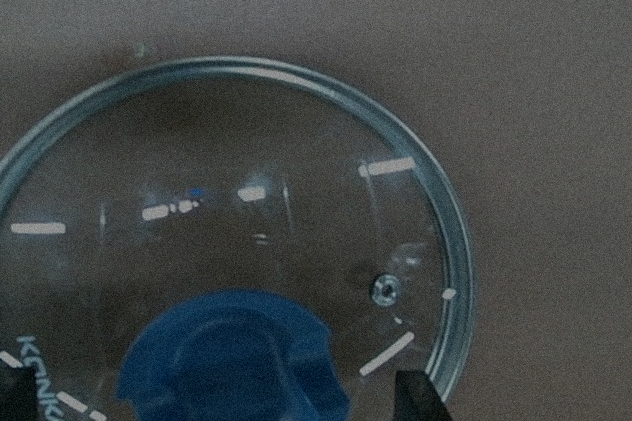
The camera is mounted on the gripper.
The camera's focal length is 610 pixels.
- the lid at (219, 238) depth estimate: 20.1 cm.
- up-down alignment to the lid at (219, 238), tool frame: 3.0 cm up.
